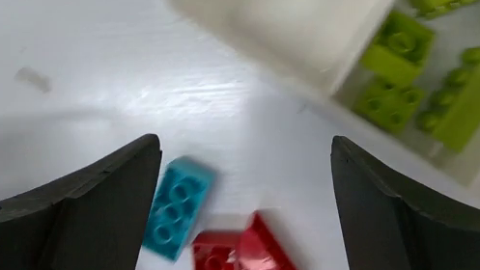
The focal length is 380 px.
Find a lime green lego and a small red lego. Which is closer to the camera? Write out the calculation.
Lime green lego: pixel (472, 89), depth ≈ 21.7 cm
Small red lego: pixel (216, 266), depth ≈ 25.7 cm
Compare the depths: 21.7 < 25.7
Answer: lime green lego
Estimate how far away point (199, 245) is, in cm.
25.6
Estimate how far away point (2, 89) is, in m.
0.290
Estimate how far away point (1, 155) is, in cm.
29.3
